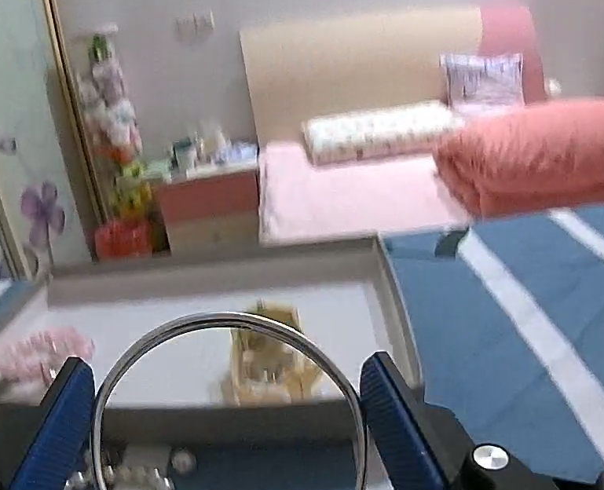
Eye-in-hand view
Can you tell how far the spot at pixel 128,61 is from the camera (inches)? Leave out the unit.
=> 83.2
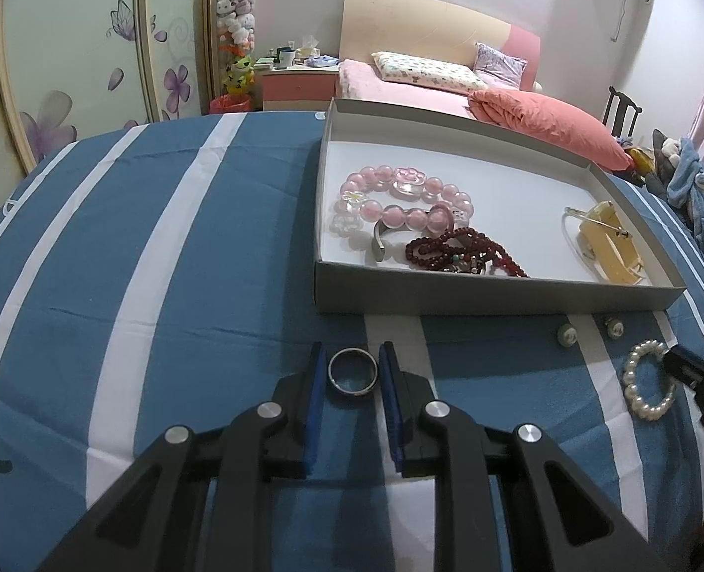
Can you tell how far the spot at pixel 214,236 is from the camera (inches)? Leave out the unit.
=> 6.6
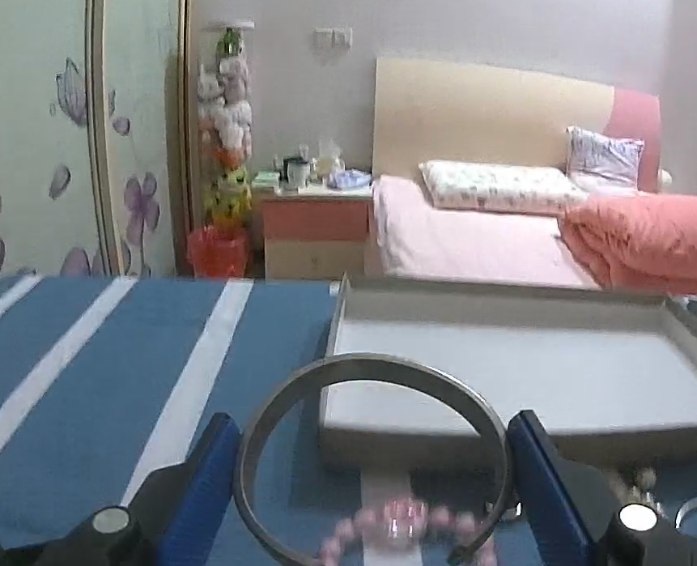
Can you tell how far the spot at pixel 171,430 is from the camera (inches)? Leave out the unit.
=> 11.4
